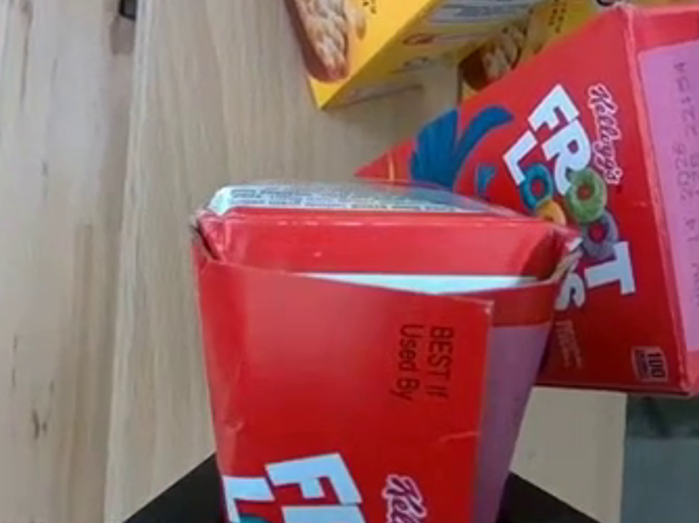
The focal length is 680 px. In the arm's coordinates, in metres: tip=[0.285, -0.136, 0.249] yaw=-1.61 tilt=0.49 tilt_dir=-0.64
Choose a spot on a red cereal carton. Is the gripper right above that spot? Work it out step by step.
Red cereal carton: at (347, 459)
Spot straight below the gripper: (169, 420)
Error right in the image ≈ -0.016 m, after correcting for the viewing angle (in raw pixels, the point is right of the landing spot)
Error up in the image ≈ 0.006 m, after correcting for the viewing angle (in raw pixels, the point is below the landing spot)
Image right, in the arm's axes = (cos(yaw), sin(yaw)) = (cos(-1.61), sin(-1.61)) = (-0.039, -0.999)
Image up, in the arm's axes = (-sin(yaw), cos(yaw)) = (0.999, -0.039)
Move = error right × image right + error up × image up = -0.016 × (-0.039, -0.999) + 0.006 × (0.999, -0.039) = (0.007, 0.016) m
Goal = tip + move = (0.285, -0.136) + (0.007, 0.016) = (0.292, -0.120) m
Distance to move = √(0.007² + 0.016²) = 0.017 m
Lined up (within 0.02 m)? 0.017 < 0.02, so yes
